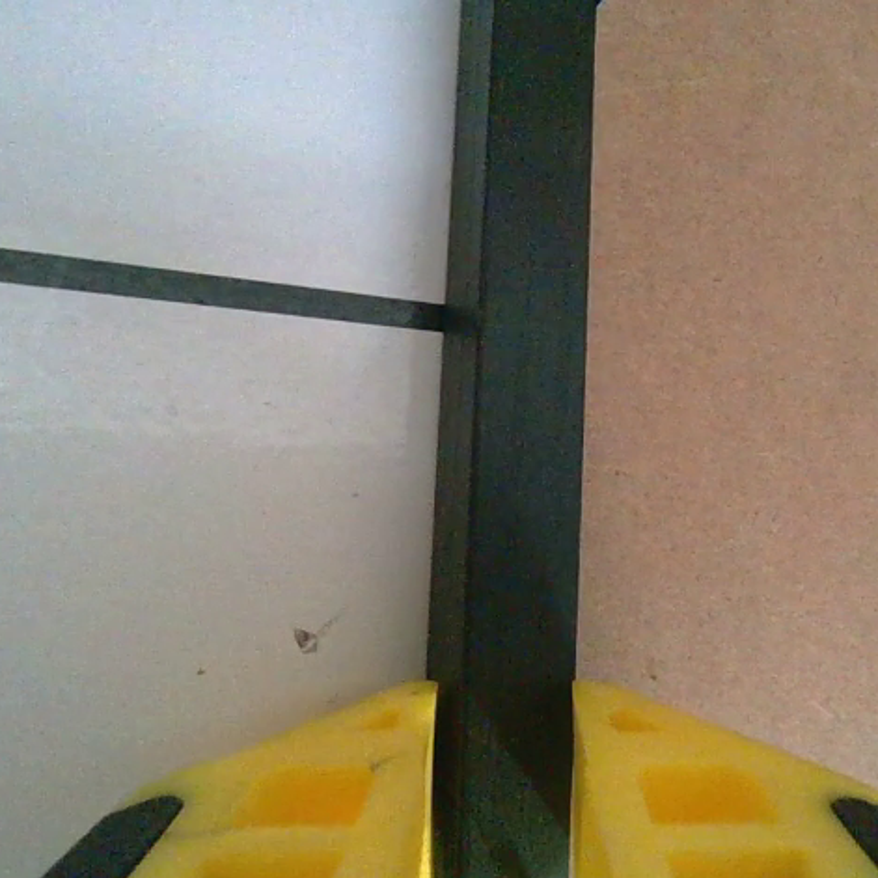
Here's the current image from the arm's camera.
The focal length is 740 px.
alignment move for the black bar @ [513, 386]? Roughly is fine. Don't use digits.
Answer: right: zero centimetres, up: four centimetres
